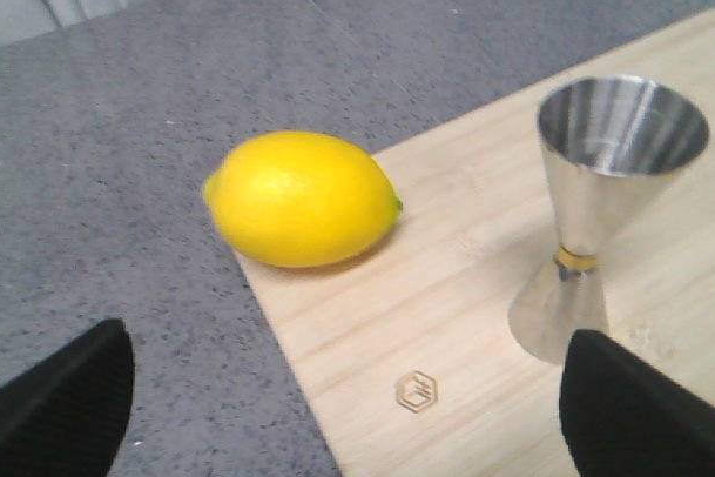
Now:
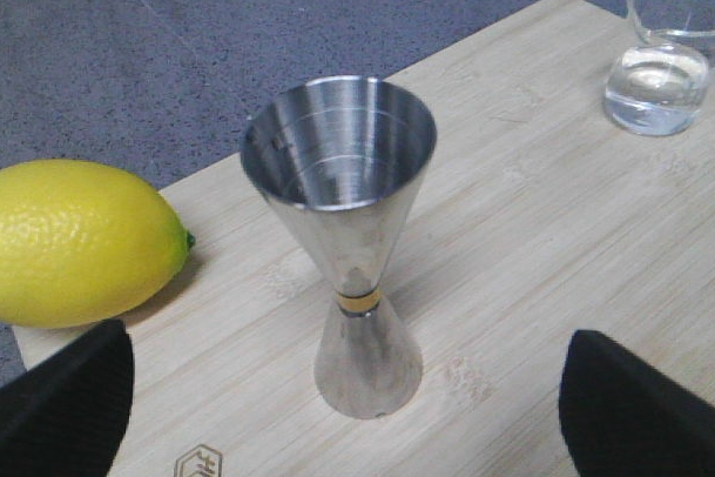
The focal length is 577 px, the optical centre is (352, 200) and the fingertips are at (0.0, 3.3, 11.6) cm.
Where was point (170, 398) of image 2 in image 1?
[385, 332]
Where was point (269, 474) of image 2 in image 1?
[479, 399]
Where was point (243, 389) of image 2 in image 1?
[447, 330]
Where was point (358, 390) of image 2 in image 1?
[561, 338]
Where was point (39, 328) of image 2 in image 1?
[276, 266]
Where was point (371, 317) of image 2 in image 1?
[586, 277]
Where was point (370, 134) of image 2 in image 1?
[634, 126]
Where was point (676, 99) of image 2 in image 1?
out of view
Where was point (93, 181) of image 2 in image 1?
[336, 149]
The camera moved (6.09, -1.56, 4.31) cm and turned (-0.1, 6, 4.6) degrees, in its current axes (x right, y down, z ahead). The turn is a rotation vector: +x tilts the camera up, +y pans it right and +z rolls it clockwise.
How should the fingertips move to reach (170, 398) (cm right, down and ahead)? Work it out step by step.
Same point in image 1: (385, 332)
Lens distortion: small
Corrected for the turn = (385, 332) rotated by (0.1, -6, -4.6) degrees = (335, 330)
Shift in x = 335 - 170 = 165 px
Pixels from centre = 335 - 352 = -17 px
Depth = (focal length * move right - pixels from centre * move ahead) / shift = (577 * 6.09 - (-17) * 4.31) / 165 = (3513.93 - (-73.27)) / 165 = 3587.2 / 165 = 21.7 cm
Right of the camera = (x - centre x) * depth / focal length = (170 - 352) * 21.7 / 577 = -6.8 cm
Down from the camera = (y - centre y) * depth / focal length = (398 - 200) * 21.7 / 577 = 7.4 cm
From the fingertips = (right, down, depth) - fingertips = (-6.8, 7.4, 21.7) - (0.0, 3.3, 11.6) = (-6.8, 4.1, 10.1) cm
Would the fingertips close on that exact spot? no
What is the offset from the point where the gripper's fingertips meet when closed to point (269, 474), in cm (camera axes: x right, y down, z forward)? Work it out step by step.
Same point in image 1: (479, 399)
Lens distortion: small
Corrected for the turn = (479, 399) rotated by (0.1, -6, -4.6) degrees = (432, 386)
Shift in x = 432 - 269 = 163 px
Pixels from centre = 432 - 352 = 80 px
Depth = (focal length * move right - pixels from centre * move ahead) / shift = (577 * 6.09 - 80 * 4.31) / 163 = (3513.93 - 344.8) / 163 = 3169.13 / 163 = 19.4 cm
Right of the camera = (x - centre x) * depth / focal length = (269 - 352) * 19.4 / 577 = -2.8 cm
Down from the camera = (y - centre y) * depth / focal length = (474 - 200) * 19.4 / 577 = 9.2 cm
From the fingertips = (right, down, depth) - fingertips = (-2.8, 9.2, 19.4) - (0.0, 3.3, 11.6) = (-2.8, 5.9, 7.8) cm
Would the fingertips close on that exact spot? no
